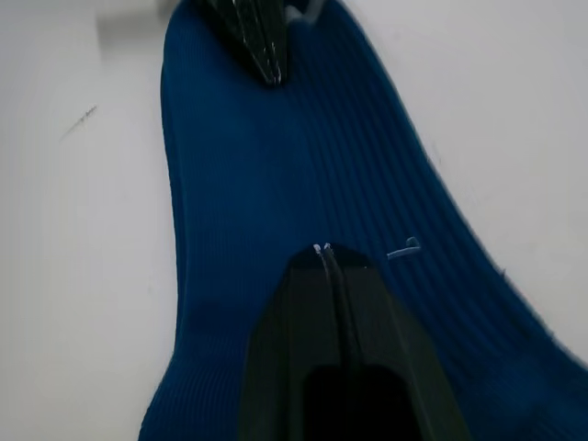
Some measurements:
Which of pixel 151,31 and pixel 527,242 is at the greater distance from the camera?
=> Pixel 151,31
Now find how far pixel 91,118 is from pixel 425,310. In cm, please. A rough figure will do. Don't use digits.
=> Thirteen centimetres
Please compare pixel 425,310 and pixel 91,118 and say which is nearer to the camera.
=> Pixel 425,310
Distance of pixel 151,31 relative to pixel 207,322, in cm? A rough figure will do. Don't use digits.
=> Fourteen centimetres
How far off is pixel 207,322 from whoever took this picture, in cm? A rough figure will do. Don't use digits.
=> Nine centimetres
